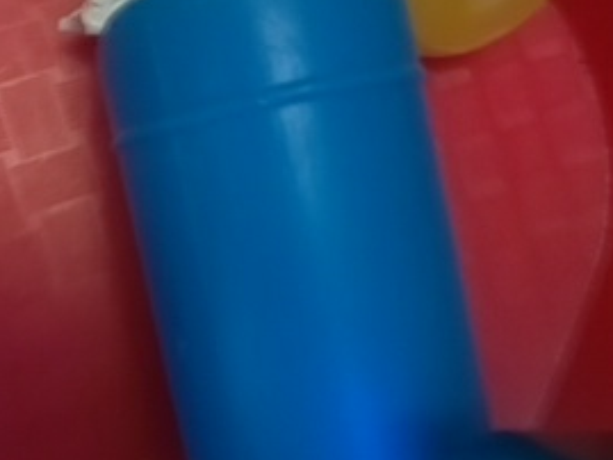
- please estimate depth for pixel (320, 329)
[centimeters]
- 7 centimeters
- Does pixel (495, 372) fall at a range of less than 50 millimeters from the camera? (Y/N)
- N
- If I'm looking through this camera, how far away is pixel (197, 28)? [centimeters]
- 7 centimeters
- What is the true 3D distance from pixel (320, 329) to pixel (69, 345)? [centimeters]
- 4 centimeters
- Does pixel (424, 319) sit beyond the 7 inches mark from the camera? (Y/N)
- N
